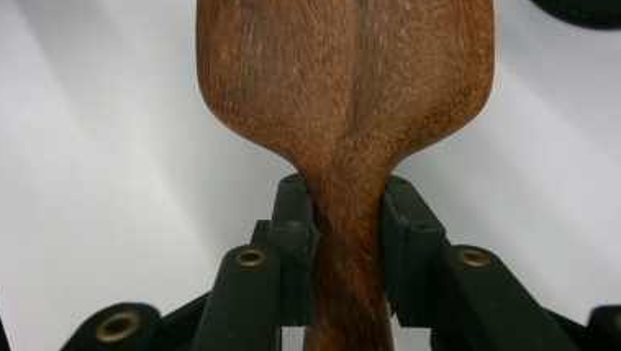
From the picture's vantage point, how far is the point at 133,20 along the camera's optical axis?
208mm

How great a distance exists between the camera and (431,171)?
163 millimetres

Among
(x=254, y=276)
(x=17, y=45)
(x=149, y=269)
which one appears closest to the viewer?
(x=254, y=276)

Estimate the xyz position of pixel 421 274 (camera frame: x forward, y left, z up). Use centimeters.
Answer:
(6.8, -2.1, -1.9)

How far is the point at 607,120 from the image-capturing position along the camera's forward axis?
16.6 centimetres

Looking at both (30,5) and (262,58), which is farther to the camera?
(30,5)

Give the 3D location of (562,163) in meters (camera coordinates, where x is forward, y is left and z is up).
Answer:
(0.160, -0.115, 0.006)

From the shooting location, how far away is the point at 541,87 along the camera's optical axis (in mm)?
175

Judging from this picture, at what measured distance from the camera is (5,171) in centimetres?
17.6

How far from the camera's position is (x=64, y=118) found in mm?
186

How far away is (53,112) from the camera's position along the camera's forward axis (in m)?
0.19

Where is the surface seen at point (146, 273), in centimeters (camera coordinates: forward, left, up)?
(15.4, 7.1, -4.2)

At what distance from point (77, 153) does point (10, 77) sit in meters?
0.07

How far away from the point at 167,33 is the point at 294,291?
0.19 metres

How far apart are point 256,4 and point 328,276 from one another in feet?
0.19

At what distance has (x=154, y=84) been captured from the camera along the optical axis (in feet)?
0.62

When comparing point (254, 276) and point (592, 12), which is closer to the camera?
point (254, 276)

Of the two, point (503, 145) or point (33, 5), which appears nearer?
point (503, 145)

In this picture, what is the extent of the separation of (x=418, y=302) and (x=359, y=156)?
31mm

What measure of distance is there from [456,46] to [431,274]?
0.05 meters

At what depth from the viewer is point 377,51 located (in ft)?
0.24

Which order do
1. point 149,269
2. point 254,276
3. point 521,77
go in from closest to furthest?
point 254,276 → point 149,269 → point 521,77
